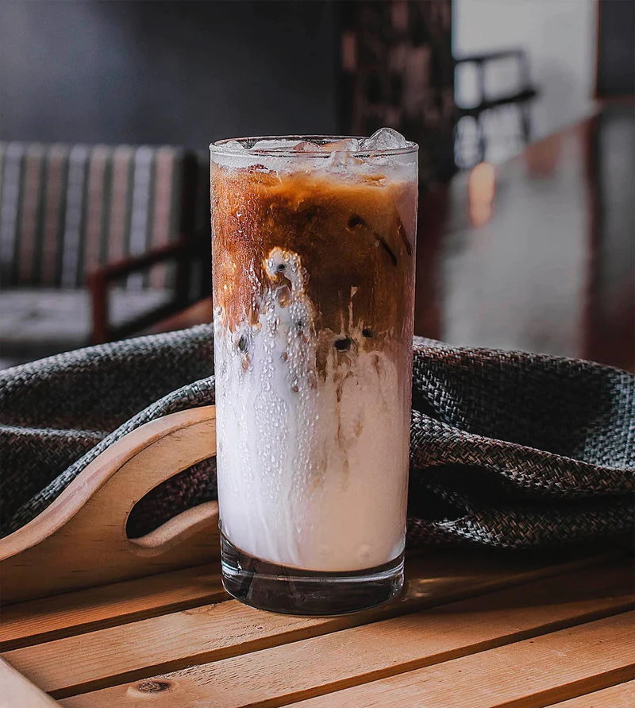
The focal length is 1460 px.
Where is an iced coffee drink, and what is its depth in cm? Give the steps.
Pixel: (314, 367)
Edges: (310, 609), (314, 141)
Span in the image = √((314 - 310)² + (609 - 141)²) = 468 px
Real span ≈ 14.7 cm
Distance = focal length × real span / span in the image = 1460 × 14.7 / 468 = 45.9 cm
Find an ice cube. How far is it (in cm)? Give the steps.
Pixel: (384, 141)
Edges: (361, 142), (405, 138)
Span in the image = √((405 - 361)² + (142 - 138)²) = 44 px
Real span ≈ 1.4 cm
Distance = focal length × real span / span in the image = 1460 × 1.4 / 44 = 46.5 cm
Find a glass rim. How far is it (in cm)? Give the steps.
Pixel: (309, 152)
Edges: (209, 145), (417, 148)
Span in the image = √((417 - 209)² + (148 - 145)²) = 208 px
Real span ≈ 6.5 cm
Distance = focal length × real span / span in the image = 1460 × 6.5 / 208 = 45.6 cm
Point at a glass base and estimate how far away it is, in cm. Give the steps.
Pixel: (305, 584)
Edges: (222, 578), (397, 592)
Span in the image = √((397 - 222)² + (592 - 578)²) = 176 px
Real span ≈ 5.7 cm
Distance = focal length × real span / span in the image = 1460 × 5.7 / 176 = 47.3 cm
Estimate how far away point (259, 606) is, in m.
0.475
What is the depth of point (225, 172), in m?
0.458
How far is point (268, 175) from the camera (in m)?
0.445
